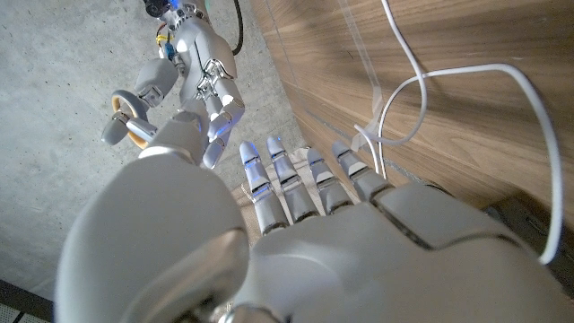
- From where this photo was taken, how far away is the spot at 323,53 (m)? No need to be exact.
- 0.43 m.
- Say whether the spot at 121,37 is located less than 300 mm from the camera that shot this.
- No.
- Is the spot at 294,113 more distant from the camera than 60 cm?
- Yes.
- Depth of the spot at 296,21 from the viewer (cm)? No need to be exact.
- 47 cm.
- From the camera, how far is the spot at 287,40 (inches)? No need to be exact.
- 23 in.
